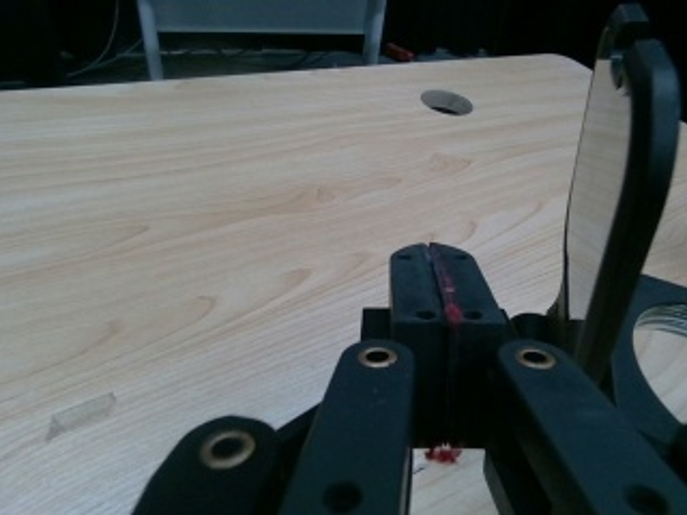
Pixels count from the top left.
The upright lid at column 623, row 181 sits 0.059m from the camera.
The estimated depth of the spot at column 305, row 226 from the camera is 0.277m.
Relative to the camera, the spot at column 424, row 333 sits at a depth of 0.080m.
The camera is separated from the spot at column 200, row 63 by 1.548m.
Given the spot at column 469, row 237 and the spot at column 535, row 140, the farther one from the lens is the spot at column 535, row 140.
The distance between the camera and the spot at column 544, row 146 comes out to 0.386m.
